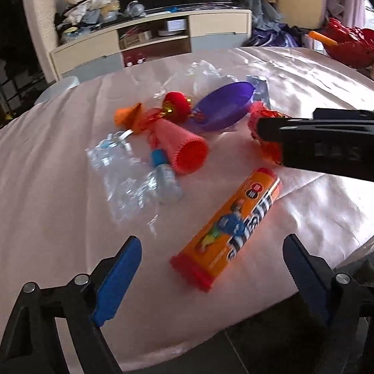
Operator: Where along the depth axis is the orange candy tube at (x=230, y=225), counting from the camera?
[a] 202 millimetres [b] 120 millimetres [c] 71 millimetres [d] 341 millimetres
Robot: b
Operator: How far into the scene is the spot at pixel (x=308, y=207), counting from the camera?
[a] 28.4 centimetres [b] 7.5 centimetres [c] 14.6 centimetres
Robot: c
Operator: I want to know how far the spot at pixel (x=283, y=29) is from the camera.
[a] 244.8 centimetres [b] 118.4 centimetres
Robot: b
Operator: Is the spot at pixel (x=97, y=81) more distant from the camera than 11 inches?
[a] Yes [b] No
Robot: a
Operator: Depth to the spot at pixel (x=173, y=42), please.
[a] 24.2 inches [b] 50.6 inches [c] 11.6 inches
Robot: b
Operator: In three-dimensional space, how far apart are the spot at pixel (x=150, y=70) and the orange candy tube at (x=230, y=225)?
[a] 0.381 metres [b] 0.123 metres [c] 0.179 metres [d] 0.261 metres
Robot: a
